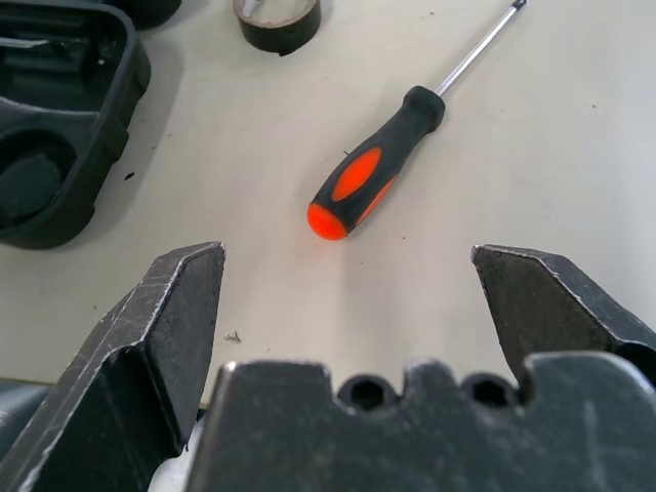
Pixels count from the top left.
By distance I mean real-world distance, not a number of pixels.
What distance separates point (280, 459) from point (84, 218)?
8.4 in
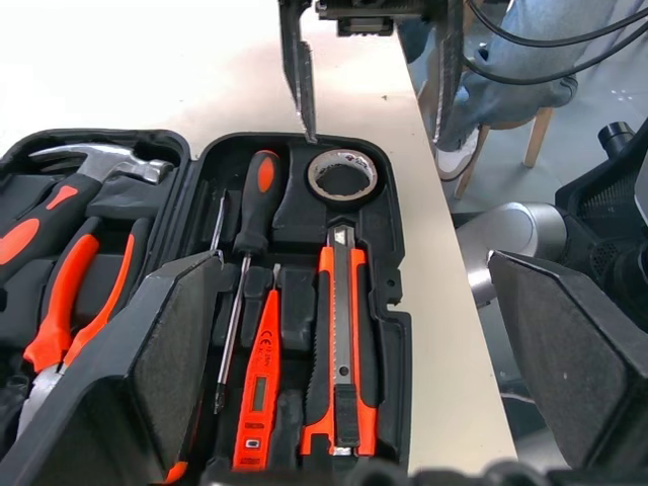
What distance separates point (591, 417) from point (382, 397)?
5.7 in
